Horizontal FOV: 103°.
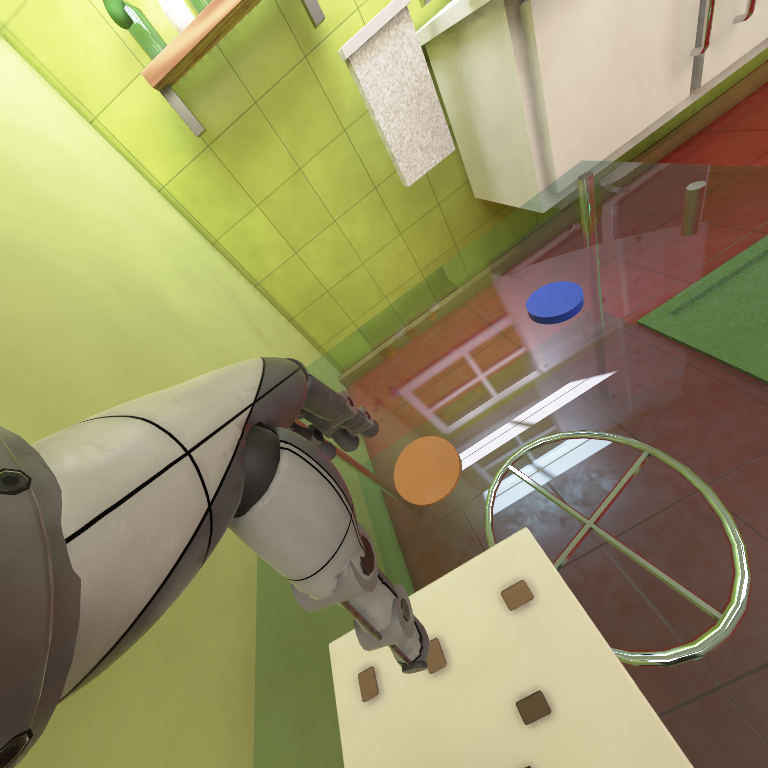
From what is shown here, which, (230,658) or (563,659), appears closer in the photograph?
(563,659)

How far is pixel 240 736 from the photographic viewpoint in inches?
15.28

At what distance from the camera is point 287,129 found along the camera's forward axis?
1.257 m

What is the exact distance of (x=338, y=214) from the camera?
1494 millimetres

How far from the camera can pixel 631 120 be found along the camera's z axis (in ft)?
3.457

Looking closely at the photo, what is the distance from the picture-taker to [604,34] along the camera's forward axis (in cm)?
88.8

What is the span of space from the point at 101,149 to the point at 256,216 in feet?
1.717

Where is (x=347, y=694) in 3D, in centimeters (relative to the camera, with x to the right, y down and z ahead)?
(-3.4, 29.0, 28.4)

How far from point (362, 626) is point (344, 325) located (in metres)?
1.811

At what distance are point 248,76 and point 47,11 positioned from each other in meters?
0.565

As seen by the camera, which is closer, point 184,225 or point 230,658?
point 230,658

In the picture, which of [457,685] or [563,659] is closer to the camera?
[563,659]

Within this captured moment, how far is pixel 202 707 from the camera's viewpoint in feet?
1.225

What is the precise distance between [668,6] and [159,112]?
168.3 cm

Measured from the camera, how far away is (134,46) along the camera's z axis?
40.24 inches

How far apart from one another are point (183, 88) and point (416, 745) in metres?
1.781

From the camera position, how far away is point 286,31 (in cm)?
110.2

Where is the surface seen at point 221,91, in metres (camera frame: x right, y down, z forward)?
(-0.608, -1.094, 1.140)

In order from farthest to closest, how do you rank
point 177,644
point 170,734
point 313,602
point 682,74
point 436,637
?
point 682,74
point 177,644
point 170,734
point 436,637
point 313,602

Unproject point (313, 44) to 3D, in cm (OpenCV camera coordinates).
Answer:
(-26.4, -127.0, 114.0)

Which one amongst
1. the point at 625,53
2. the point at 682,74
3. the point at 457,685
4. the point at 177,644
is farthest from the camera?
the point at 682,74

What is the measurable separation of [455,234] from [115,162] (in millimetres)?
1504

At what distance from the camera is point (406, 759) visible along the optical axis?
0.784 feet
